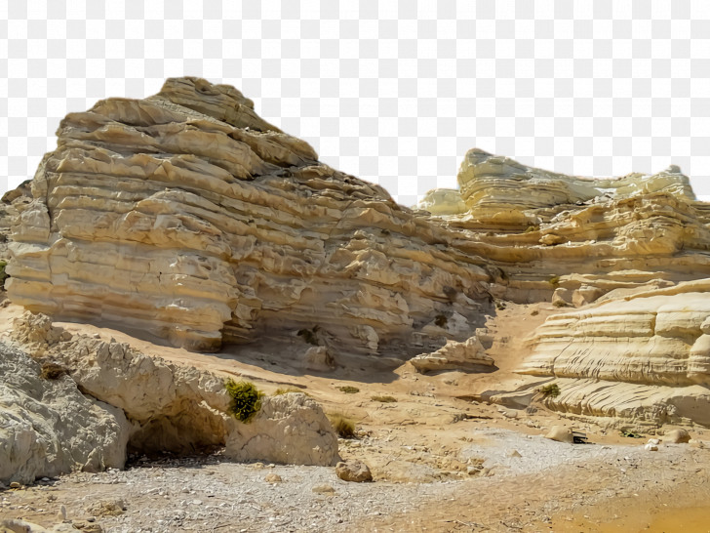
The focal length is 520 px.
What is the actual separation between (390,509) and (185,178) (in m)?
19.6

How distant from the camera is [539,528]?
23.0 ft

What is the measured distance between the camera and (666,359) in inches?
638

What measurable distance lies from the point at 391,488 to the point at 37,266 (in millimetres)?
18995

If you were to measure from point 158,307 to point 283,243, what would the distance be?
696 centimetres

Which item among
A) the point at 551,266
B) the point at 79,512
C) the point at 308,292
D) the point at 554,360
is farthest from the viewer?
the point at 551,266

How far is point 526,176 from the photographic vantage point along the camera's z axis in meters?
44.9

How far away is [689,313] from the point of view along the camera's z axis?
16205mm

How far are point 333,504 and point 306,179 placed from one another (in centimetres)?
2252

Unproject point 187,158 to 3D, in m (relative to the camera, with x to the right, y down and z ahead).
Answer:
(-7.65, -4.94, 23.92)

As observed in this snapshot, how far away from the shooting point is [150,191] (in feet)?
75.8

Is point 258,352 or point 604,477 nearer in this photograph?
point 604,477

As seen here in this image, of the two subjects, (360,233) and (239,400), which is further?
(360,233)

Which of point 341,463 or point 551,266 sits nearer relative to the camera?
point 341,463

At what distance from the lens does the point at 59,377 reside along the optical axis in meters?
9.26

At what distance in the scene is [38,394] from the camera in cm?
872

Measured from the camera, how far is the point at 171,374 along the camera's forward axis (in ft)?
33.8

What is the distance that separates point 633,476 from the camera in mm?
9589

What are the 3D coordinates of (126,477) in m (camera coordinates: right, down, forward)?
(-3.48, 3.22, 7.97)

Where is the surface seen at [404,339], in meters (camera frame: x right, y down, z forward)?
(2.48, 3.65, 25.93)

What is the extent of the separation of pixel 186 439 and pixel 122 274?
1287 cm

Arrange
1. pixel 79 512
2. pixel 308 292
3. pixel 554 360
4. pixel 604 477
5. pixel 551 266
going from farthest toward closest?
pixel 551 266, pixel 308 292, pixel 554 360, pixel 604 477, pixel 79 512

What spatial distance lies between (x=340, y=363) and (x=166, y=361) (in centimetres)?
1331
